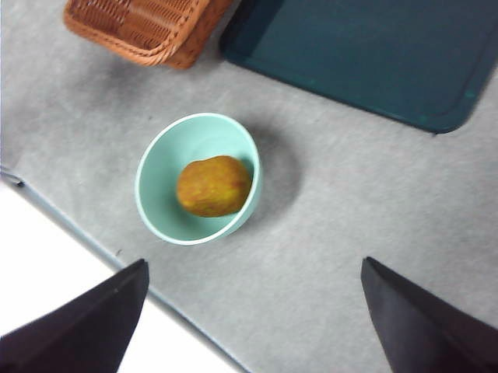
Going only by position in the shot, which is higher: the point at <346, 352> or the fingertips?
the fingertips
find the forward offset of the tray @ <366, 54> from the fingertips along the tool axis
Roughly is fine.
~26 centimeters
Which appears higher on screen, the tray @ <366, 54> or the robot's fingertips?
the tray @ <366, 54>
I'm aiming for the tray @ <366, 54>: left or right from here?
right
